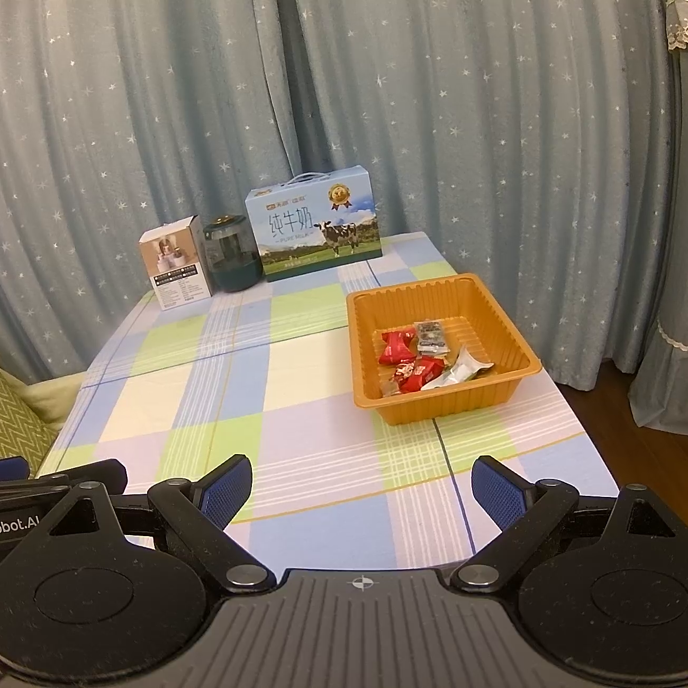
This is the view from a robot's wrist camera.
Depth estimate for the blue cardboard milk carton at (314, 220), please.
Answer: 82.5cm
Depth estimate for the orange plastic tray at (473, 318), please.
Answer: 61.0cm
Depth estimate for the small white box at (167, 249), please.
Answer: 79.7cm
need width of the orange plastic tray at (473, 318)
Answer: 21.5cm
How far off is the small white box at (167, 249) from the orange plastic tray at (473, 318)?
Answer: 67.4cm
